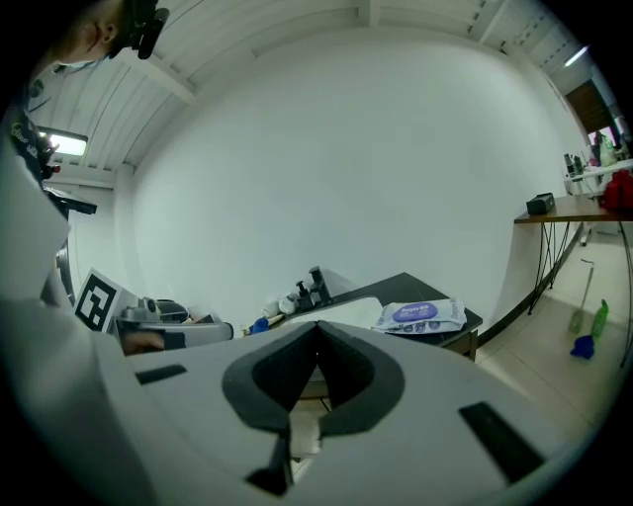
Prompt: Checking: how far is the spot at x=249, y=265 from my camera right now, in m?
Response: 0.779 m

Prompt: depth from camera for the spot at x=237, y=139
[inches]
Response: 29.2 in

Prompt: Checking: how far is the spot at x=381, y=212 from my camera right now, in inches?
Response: 26.5 in

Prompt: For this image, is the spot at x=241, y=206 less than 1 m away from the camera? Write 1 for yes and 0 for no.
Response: 1

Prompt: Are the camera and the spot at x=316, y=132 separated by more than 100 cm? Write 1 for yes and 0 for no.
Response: 0

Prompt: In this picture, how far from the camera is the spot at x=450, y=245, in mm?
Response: 626 mm

